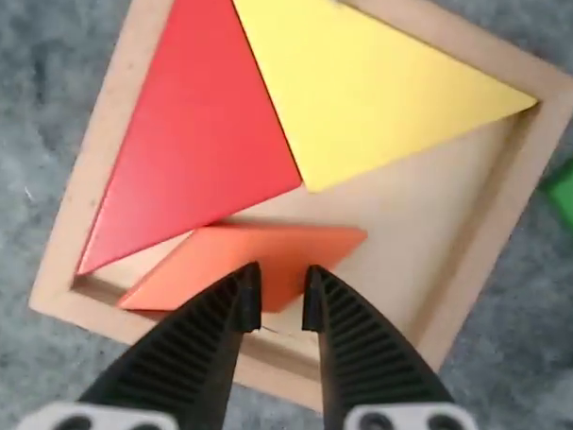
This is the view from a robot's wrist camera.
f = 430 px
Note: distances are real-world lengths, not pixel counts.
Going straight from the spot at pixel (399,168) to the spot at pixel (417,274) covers three centimetres.
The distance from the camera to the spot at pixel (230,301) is eleven centimetres.
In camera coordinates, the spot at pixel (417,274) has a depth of thirteen centimetres.
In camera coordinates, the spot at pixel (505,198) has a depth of thirteen centimetres.
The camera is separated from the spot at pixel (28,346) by fourteen centimetres.
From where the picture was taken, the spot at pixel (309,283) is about twelve centimetres away.
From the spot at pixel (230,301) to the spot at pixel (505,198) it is nine centimetres.
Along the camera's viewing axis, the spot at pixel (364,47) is eleven centimetres out.
